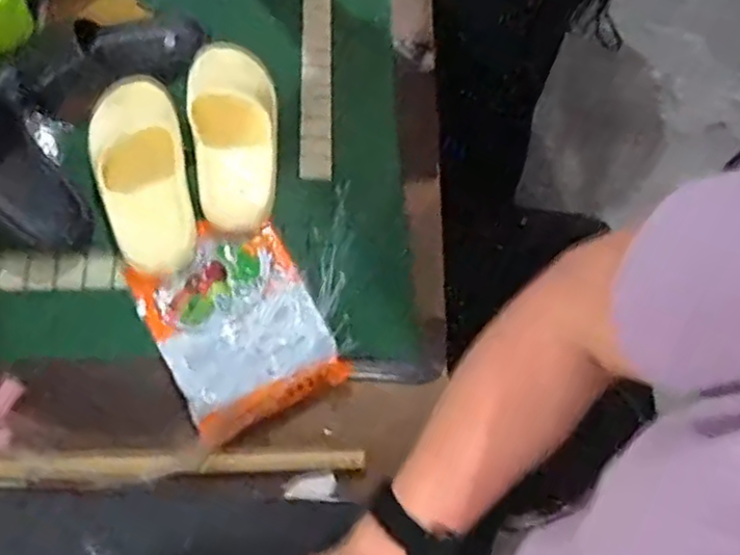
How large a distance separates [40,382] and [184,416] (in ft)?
0.523

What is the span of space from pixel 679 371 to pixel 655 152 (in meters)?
1.666

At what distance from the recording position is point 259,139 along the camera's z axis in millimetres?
826

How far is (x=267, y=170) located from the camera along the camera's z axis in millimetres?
817

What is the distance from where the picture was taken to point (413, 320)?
2.548 feet

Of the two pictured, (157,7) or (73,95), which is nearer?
(73,95)

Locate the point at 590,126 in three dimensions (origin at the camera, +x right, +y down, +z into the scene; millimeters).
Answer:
(588, -402, 1859)

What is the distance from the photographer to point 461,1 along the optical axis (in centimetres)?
105.6

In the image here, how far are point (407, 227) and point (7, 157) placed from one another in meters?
0.467

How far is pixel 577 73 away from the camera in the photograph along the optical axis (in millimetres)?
1896

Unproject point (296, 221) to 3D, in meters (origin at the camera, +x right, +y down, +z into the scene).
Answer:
(-0.085, -0.064, 0.808)

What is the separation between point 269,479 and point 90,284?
30.5cm

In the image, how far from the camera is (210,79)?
82.5cm

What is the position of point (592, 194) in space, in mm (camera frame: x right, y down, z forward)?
(577, -214, 1806)

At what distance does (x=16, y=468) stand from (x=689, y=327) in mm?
616

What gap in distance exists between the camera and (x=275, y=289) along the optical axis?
779mm

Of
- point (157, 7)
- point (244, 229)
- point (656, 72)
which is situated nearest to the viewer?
point (244, 229)

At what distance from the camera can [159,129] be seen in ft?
2.665

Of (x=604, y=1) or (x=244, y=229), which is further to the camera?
(x=604, y=1)

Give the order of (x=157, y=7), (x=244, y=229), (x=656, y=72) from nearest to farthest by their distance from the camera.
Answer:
(x=244, y=229), (x=157, y=7), (x=656, y=72)

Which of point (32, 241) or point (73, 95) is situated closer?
point (32, 241)

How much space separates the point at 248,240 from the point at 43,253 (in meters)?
0.227

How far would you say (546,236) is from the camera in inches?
44.25
